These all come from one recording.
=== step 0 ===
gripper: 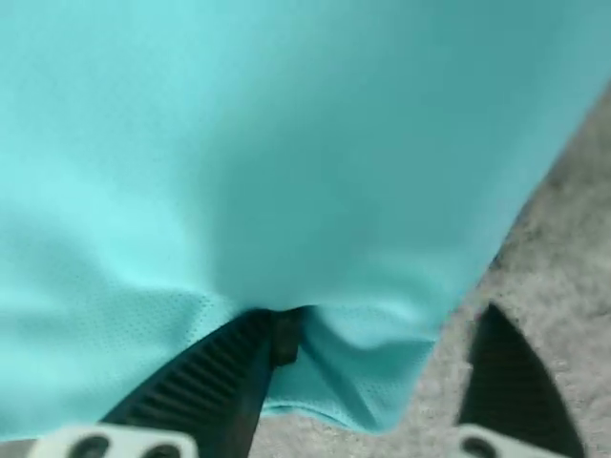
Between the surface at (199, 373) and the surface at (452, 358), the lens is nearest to the surface at (199, 373).
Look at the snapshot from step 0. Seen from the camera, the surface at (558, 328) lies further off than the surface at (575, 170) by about 3.6 centimeters.
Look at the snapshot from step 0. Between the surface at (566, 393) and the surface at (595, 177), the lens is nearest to the surface at (595, 177).
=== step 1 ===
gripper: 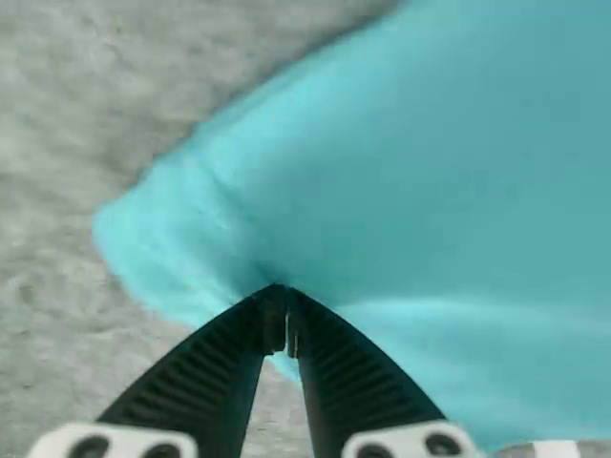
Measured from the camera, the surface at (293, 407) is 17.9 centimeters away.
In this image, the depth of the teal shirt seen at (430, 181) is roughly 12.0 centimeters.
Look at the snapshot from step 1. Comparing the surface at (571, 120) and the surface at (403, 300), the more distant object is the surface at (403, 300).
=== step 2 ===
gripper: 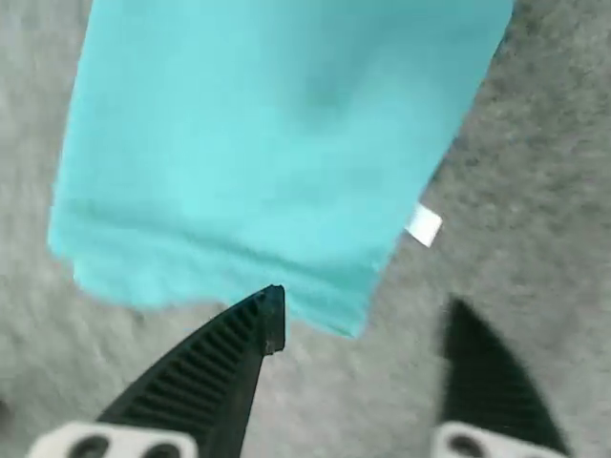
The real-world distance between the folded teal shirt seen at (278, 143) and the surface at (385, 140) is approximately 4.9 centimeters.
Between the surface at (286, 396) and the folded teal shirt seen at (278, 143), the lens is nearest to the folded teal shirt seen at (278, 143).
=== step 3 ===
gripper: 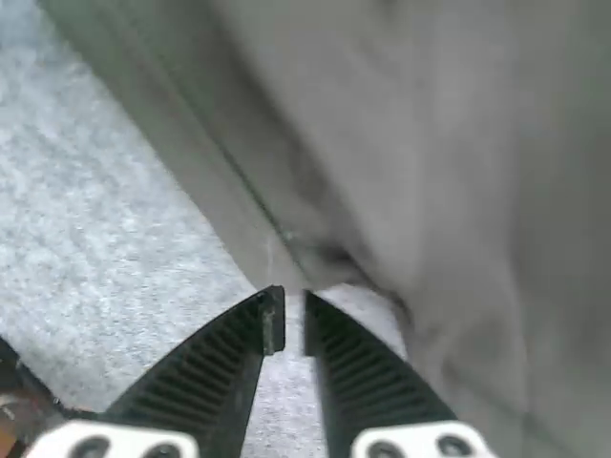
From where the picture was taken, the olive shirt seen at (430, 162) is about 13.2 centimeters away.
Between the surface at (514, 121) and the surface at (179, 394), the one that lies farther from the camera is the surface at (514, 121).
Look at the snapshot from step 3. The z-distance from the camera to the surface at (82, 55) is 12.3 centimeters.
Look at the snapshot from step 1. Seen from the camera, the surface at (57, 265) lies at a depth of 14.0 centimeters.
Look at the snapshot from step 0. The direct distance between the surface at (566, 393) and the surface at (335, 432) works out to 8.7 centimeters.
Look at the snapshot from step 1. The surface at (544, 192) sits 12.0 centimeters from the camera.
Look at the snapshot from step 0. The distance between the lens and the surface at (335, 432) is 16.4 centimeters.
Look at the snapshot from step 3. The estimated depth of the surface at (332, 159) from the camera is 13.2 centimeters.
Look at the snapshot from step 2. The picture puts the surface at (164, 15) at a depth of 18.1 centimeters.
